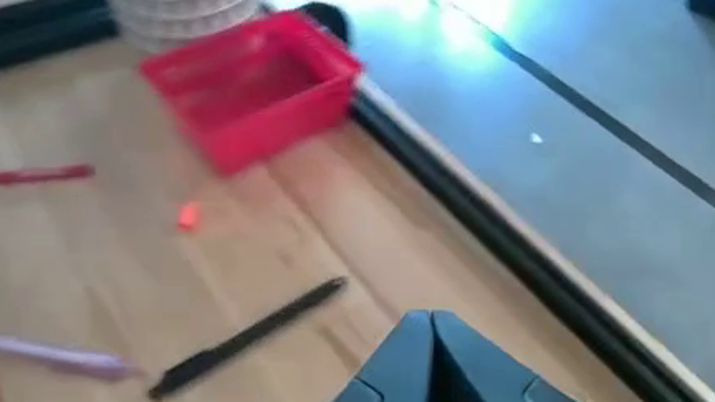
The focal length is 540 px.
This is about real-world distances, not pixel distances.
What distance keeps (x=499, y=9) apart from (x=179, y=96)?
2.13 meters

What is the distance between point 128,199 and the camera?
0.43 m

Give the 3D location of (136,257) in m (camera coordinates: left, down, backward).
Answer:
(0.158, 0.041, -0.390)

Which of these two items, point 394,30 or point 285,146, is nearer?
point 285,146

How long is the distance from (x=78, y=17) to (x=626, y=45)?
2.17 m

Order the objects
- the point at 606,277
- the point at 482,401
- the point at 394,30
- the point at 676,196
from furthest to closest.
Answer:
1. the point at 394,30
2. the point at 676,196
3. the point at 606,277
4. the point at 482,401

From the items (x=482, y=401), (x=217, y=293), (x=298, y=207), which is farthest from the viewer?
(x=298, y=207)

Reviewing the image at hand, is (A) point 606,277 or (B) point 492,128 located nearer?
(A) point 606,277

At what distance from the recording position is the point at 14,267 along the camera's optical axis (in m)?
0.38

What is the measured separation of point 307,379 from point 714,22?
2.71m

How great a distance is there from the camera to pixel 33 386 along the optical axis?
32.4 cm

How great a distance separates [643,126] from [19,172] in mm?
1909

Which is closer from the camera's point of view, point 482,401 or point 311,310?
point 482,401

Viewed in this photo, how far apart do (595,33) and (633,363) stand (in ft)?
7.23

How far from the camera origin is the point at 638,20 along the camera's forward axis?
7.554 ft

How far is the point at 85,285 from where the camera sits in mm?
373

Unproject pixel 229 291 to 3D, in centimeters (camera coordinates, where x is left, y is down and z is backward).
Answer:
(8.8, 6.3, -37.2)

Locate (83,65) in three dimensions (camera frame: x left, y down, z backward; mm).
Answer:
(262, -129, -538)

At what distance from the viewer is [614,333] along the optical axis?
34.9 cm

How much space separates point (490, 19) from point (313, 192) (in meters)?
2.07

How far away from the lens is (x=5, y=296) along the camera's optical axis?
366mm

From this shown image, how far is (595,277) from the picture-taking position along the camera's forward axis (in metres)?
1.42

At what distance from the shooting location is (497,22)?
2260 millimetres
